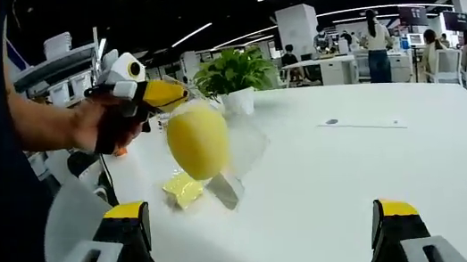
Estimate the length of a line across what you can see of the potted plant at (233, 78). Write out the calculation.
Actual size ≈ 28.3 cm
Edges: (220, 96), (256, 47)
Apparent size = sqrt((256 - 220)^2 + (96 - 47)^2) = 61 px
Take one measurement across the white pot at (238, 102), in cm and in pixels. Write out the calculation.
Actual size ≈ 14.1 cm
Edges: (222, 101), (253, 101)
Apparent size = 253 - 222 = 31 px
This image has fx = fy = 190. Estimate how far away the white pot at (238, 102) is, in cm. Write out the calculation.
Distance = focal length * actual size / apparent size = 190 * 14.1 / 31 = 86.4 cm
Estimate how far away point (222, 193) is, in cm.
19.8
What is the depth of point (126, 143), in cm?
23.2
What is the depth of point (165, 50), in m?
5.304
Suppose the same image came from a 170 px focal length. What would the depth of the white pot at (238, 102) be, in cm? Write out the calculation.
Distance = focal length * actual size / apparent size = 170 * 14.1 / 31 = 77.3 cm
